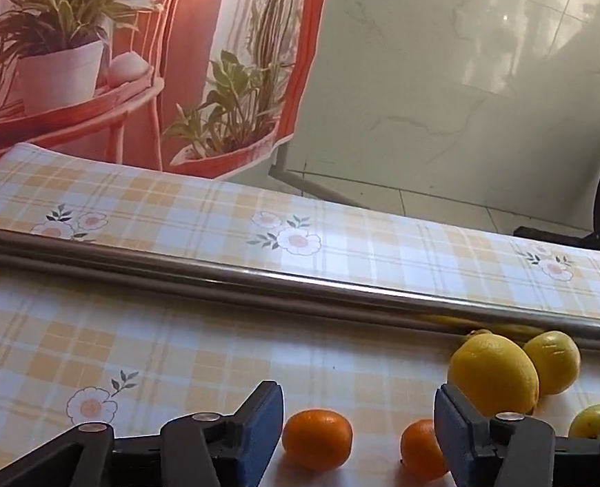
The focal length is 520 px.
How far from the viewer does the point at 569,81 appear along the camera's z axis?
132.1 cm

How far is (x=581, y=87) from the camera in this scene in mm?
1328

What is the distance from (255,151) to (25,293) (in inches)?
33.09

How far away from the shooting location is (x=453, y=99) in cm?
137.5

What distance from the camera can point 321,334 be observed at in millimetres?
358

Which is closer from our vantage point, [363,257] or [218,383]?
[218,383]

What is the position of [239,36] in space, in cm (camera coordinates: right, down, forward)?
(-12.0, -39.1, 92.2)

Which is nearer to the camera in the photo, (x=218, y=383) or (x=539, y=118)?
(x=218, y=383)

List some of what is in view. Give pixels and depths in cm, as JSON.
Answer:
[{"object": "tablecloth", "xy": [21, 357], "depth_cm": 29.1}]

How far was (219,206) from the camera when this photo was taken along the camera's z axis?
471 mm

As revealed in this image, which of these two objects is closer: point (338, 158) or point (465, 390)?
point (465, 390)

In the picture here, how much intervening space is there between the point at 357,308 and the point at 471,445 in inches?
10.44

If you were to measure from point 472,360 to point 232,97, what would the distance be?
0.81 meters

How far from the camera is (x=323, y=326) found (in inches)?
14.39

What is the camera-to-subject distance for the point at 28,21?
1.709 feet

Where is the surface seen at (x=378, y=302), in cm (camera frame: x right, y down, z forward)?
(5.6, 4.2, 36.2)

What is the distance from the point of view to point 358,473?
0.896ft

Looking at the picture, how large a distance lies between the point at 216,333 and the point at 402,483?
0.511ft
